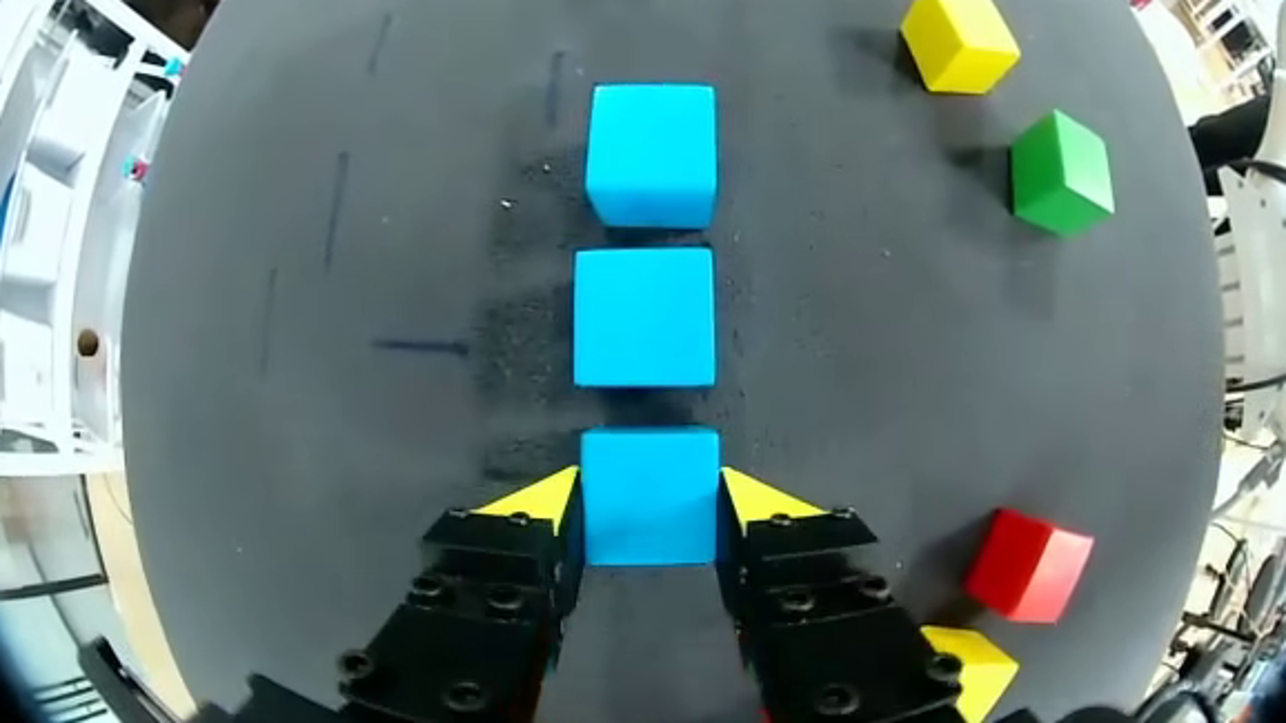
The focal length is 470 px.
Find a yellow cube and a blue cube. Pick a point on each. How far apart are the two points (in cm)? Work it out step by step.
Yellow cube: at (955, 32), depth ≈ 10.9 cm
Blue cube: at (650, 130), depth ≈ 10.7 cm
Gap in the image plane ≈ 10.8 cm
Depth gap = 10.9 - 10.7 = 0.2 cm
Straight-line distance = sqrt(gap in the image plane^2 + depth gap^2) = sqrt(10.8^2 + 0.2^2) = 10.8 cm
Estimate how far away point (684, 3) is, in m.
0.147
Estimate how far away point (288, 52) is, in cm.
16.1
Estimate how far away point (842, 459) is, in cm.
12.0
